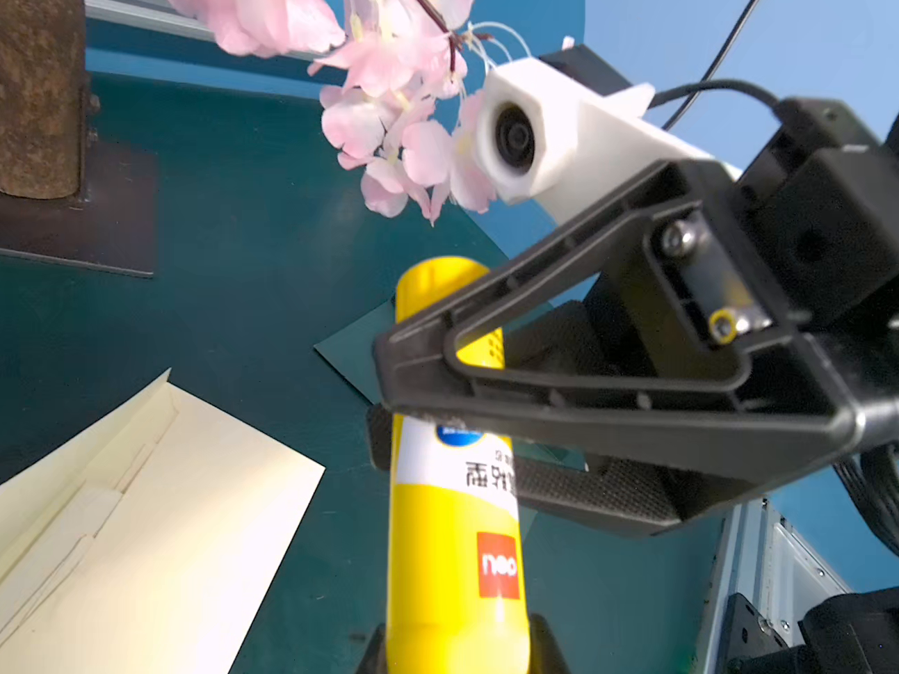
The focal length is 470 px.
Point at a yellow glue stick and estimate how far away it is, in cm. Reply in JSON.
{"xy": [457, 618], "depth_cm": 7.9}
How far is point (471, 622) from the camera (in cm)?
7.9
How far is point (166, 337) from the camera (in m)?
0.302
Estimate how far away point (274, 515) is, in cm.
27.3
